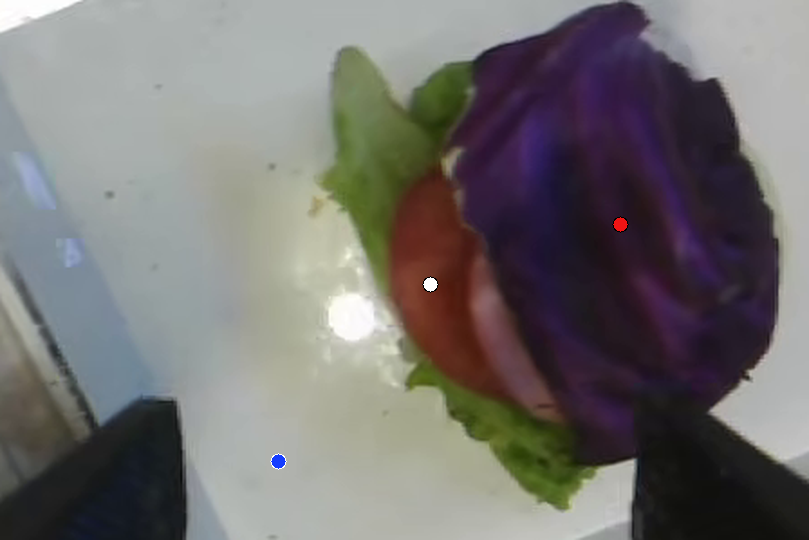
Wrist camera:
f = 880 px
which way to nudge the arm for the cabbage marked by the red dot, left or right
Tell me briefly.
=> I'm going with right.
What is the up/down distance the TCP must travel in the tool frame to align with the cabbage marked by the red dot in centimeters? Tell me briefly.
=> Shift 1.0 cm up to line up.
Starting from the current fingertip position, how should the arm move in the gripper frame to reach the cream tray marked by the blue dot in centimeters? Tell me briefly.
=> Estimate: 3.5 cm left, 7.2 cm down and 10.5 cm forward.
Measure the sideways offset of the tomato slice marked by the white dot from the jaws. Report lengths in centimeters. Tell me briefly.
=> Best guess: 0.6 cm right.
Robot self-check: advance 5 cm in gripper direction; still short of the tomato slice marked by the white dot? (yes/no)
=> yes
